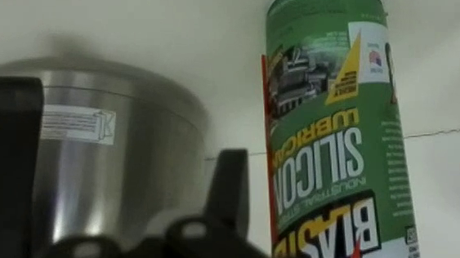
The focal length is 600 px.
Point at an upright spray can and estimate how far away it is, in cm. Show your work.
Position in the image: (332, 144)
Edges: (267, 154), (402, 135)
Size in pixels = √((402 − 267)² + (154 − 135)²) = 136 px
Real size ≈ 6.2 cm
Distance from the camera = focal length × real size / size in pixels = 600 × 6.2 / 136 = 27.4 cm
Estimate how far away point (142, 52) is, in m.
0.352
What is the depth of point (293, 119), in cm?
27.0
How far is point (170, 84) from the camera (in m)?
0.387
